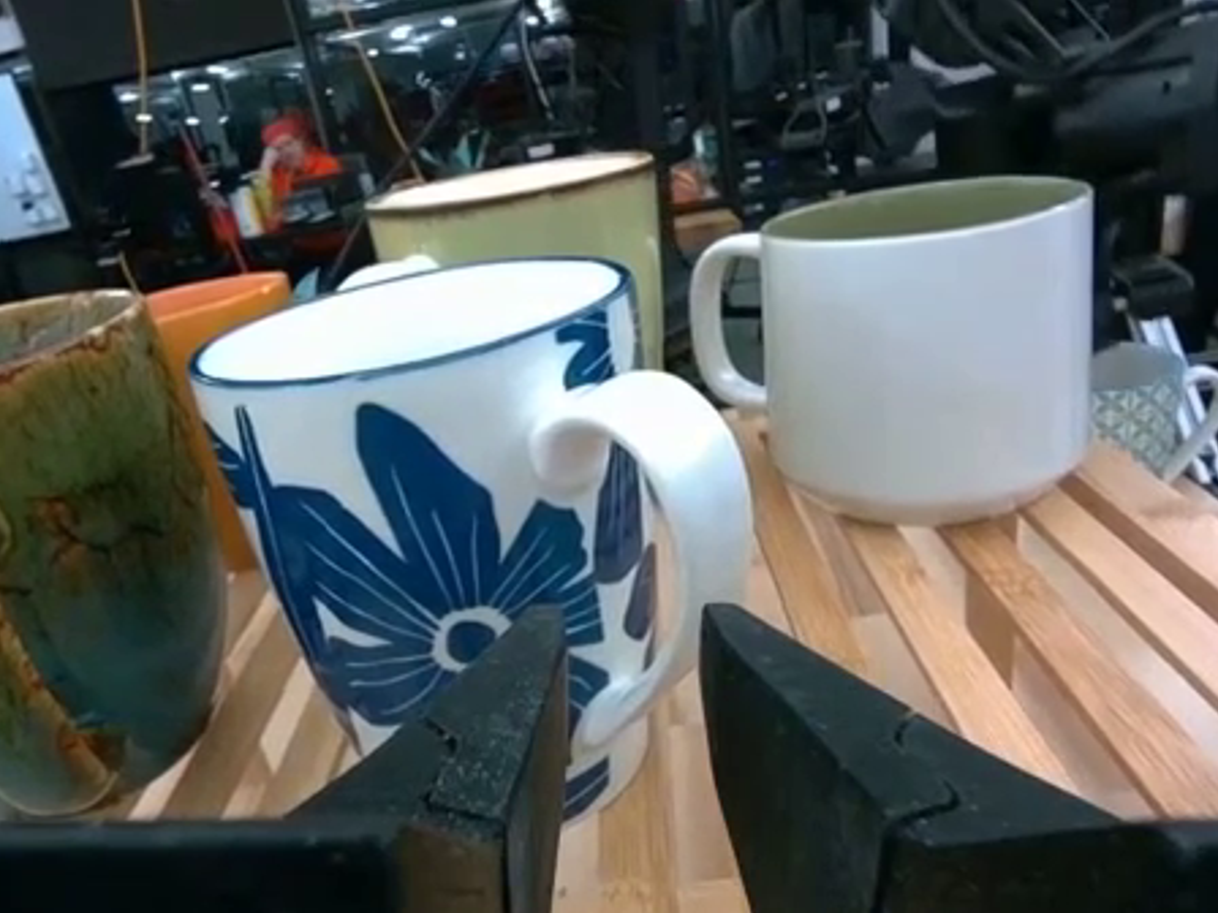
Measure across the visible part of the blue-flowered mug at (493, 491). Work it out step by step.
Real size ~ 12.6 cm
Edge pixels: (401, 279), (622, 787)
Size in pixels = sqrt((622 - 401)**2 + (787 - 279)**2) = 554 px
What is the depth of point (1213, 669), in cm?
19.9
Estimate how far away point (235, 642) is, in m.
0.286
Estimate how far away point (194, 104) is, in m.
3.880
